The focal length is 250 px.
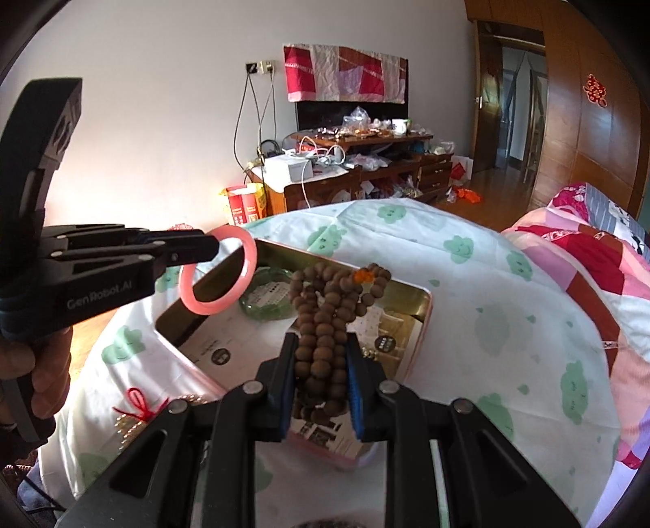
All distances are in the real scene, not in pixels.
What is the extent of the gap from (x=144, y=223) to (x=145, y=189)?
0.208 m

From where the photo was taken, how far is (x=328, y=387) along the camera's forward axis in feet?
0.291

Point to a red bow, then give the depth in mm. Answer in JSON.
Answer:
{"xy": [140, 404], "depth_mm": 150}

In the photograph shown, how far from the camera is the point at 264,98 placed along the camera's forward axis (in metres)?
1.128

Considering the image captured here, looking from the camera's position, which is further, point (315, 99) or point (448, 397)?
point (315, 99)

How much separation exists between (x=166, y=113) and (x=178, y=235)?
133.2 centimetres

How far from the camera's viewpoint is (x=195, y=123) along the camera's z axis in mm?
1035

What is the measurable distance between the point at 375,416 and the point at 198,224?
5.149 ft

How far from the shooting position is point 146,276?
0.089 meters

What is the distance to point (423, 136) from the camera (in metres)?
1.300

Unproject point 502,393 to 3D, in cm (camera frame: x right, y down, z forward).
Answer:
(15.9, 10.0, 15.2)

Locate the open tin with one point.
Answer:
[423, 303]

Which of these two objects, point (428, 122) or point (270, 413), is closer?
point (270, 413)

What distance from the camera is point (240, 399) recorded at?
0.067 m

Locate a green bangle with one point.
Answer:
[266, 301]

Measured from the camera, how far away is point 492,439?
0.044 metres

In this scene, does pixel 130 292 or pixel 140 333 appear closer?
pixel 130 292

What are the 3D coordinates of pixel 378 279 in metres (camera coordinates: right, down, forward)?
(0.031, 0.001, 0.124)

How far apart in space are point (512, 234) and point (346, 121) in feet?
3.826

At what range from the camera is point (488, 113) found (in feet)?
6.723
